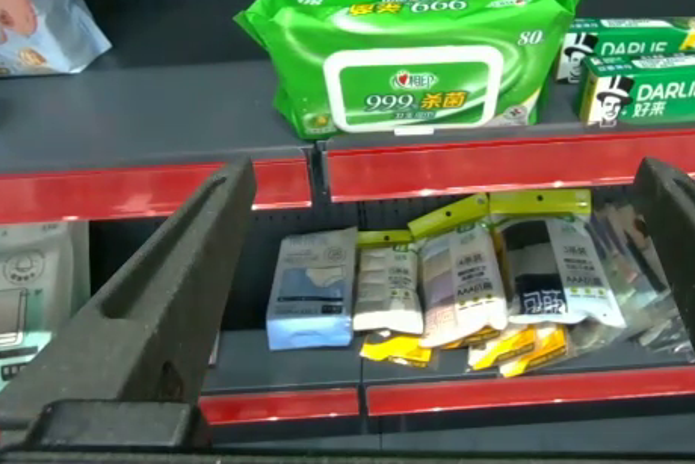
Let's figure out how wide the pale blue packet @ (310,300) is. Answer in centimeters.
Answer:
Roughly 11.7 cm
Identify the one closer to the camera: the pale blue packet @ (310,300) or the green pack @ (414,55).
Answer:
The green pack
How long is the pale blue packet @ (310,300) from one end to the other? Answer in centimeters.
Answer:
Roughly 18.1 cm
